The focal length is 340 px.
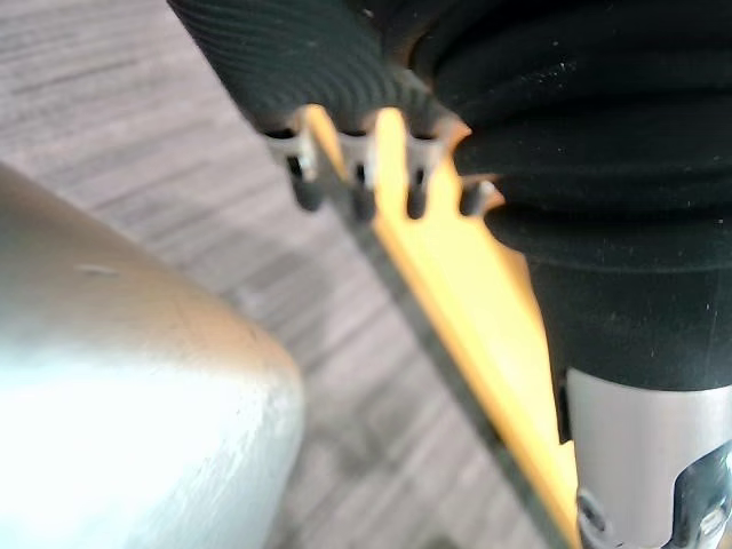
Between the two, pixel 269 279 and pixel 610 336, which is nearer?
pixel 610 336

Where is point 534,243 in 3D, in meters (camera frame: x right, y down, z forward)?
(0.032, -0.009, 0.070)

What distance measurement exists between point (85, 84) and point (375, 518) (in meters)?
0.761

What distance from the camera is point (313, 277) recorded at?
57.6 cm

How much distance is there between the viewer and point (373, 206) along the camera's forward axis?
0.159 metres

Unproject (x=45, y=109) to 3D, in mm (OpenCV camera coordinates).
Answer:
(-421, -225, 436)

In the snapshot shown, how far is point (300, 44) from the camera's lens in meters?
0.075

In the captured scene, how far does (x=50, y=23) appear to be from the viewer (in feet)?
1.468

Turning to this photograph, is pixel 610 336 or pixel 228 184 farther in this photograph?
pixel 228 184

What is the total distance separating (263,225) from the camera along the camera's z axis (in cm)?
54.8

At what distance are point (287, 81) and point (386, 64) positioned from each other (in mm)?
27

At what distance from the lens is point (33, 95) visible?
1.415 feet

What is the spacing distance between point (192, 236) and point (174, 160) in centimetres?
11.1

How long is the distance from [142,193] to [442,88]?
532 millimetres

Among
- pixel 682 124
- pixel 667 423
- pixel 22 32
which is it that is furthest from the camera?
pixel 22 32

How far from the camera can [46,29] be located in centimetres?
44.4

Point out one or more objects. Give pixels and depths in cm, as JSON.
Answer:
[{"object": "dark ribbed cover", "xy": [297, 57], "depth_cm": 8.0}]

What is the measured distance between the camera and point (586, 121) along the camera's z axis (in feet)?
0.170
